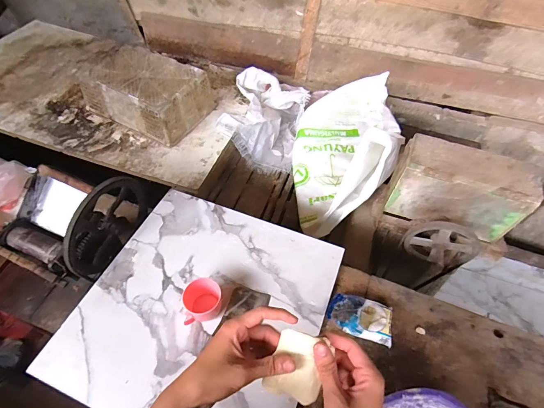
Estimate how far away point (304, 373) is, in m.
0.37
